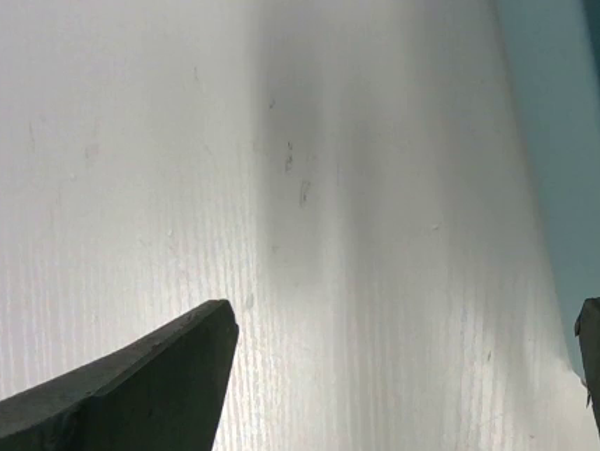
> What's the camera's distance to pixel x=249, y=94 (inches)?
10.2 in.
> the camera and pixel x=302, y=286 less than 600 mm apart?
yep
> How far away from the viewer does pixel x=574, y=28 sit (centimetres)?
Close to 17.9 cm.
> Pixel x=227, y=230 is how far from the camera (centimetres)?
26.5 cm.
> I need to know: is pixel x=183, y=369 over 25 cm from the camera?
nope
